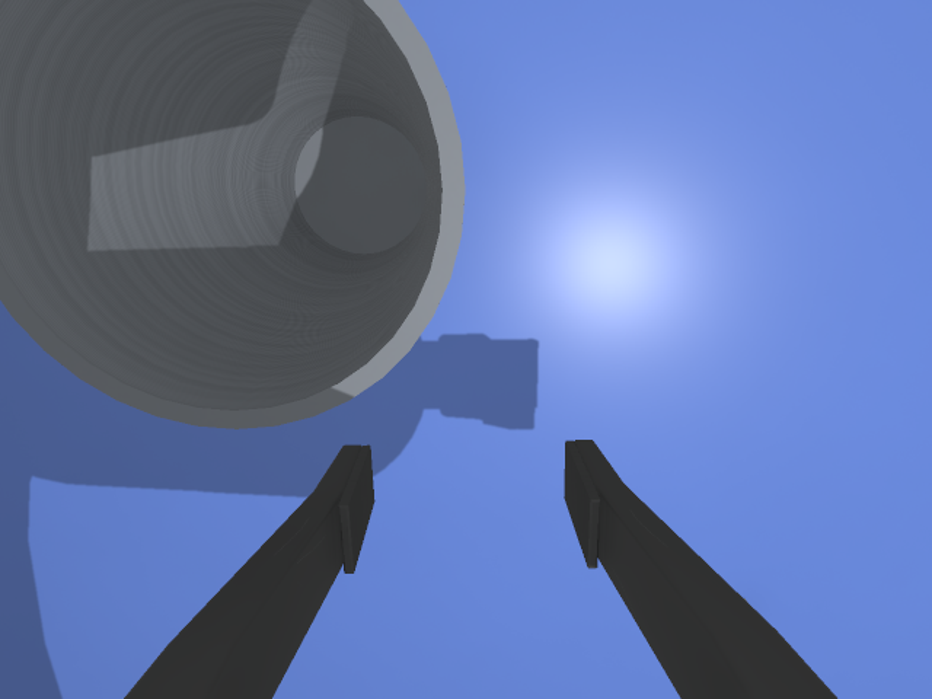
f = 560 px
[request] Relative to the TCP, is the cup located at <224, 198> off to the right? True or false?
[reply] False.
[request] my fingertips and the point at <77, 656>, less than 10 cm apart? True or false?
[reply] False.
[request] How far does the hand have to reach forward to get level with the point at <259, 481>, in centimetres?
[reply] The point at <259, 481>: 4.5 cm.
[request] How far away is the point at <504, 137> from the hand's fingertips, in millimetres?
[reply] roughly 104 mm
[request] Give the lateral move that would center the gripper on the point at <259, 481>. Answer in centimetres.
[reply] 7.8 cm left.
